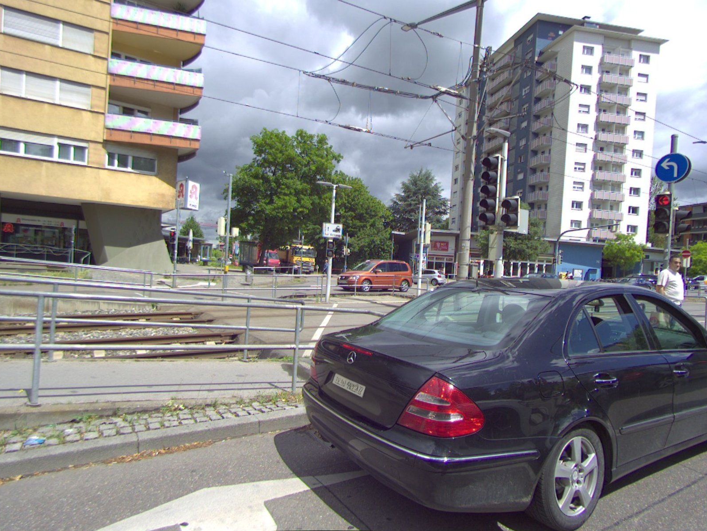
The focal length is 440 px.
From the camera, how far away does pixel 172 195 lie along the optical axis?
2417 centimetres

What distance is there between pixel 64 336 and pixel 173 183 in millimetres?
17939

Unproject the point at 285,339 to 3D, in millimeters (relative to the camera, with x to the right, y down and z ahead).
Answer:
(-1257, 1301, 7930)

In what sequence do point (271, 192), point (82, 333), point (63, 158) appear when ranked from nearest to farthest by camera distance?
point (82, 333)
point (63, 158)
point (271, 192)

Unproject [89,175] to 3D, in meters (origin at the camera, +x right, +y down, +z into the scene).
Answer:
(-13.82, -4.48, 21.99)

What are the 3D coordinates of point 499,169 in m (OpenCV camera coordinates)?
(2.97, -1.89, 9.09)

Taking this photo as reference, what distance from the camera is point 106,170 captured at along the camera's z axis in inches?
881

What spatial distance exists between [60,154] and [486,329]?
81.2ft

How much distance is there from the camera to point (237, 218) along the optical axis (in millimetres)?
31374

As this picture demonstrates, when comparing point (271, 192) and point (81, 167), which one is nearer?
point (81, 167)

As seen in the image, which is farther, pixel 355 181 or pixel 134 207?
pixel 355 181

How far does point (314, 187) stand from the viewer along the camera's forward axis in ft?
103

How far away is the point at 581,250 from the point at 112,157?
201 feet

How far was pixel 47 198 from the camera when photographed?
942 inches

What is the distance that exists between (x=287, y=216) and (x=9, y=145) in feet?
52.1

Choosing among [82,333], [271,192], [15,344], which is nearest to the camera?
[15,344]

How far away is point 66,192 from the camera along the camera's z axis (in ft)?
70.8

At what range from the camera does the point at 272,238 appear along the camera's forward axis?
33202 mm

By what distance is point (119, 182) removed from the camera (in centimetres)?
2273

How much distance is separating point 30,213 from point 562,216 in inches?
2583

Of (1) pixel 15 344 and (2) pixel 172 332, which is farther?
(2) pixel 172 332

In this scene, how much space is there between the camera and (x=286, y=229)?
107 ft

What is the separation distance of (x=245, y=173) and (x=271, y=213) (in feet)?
10.3
